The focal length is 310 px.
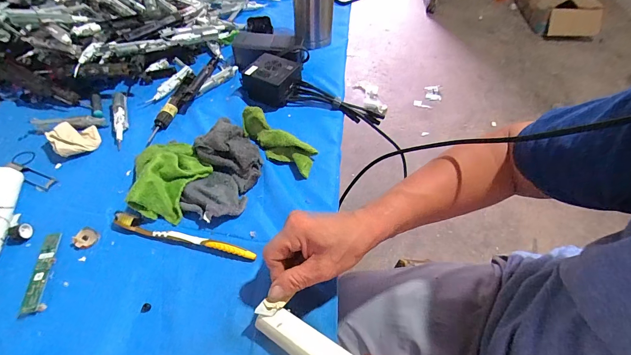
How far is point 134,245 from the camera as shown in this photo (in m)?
0.377

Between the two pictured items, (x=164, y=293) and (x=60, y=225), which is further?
(x=60, y=225)

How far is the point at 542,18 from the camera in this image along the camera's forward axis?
1.809 m

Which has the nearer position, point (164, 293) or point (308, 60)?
point (164, 293)

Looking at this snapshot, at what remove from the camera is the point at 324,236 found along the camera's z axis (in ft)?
0.994

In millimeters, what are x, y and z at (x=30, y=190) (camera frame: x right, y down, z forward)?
(-385, 18, 418)

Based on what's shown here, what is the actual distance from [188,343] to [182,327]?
0.019m

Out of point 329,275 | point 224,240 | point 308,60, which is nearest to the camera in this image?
point 329,275

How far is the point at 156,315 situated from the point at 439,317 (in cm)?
34.0

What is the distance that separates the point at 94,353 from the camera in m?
0.305

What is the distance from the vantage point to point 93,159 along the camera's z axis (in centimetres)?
45.9

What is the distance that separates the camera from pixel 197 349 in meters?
0.312

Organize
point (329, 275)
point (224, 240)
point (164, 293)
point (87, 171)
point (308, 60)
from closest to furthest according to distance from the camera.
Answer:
point (329, 275), point (164, 293), point (224, 240), point (87, 171), point (308, 60)

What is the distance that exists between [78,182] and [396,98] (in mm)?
1324

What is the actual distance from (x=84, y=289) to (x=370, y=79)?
144.5 centimetres

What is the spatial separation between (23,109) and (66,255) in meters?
0.328

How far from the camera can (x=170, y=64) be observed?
60.4 cm

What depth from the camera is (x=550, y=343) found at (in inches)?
12.10

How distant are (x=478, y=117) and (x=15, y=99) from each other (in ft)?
5.109

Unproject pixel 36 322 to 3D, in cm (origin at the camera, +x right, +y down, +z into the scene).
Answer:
(-29.0, 15.1, 32.2)

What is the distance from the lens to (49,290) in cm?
34.1

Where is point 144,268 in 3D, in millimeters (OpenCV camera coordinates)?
(-199, 106, 362)

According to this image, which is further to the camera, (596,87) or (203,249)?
(596,87)
